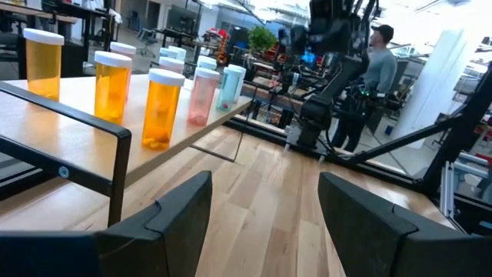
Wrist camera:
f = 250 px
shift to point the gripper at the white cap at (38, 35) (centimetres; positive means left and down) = [18, -7]
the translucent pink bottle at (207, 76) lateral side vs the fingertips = left
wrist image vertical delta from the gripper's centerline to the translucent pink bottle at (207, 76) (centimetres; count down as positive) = -3
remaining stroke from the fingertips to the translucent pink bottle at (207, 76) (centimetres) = 17
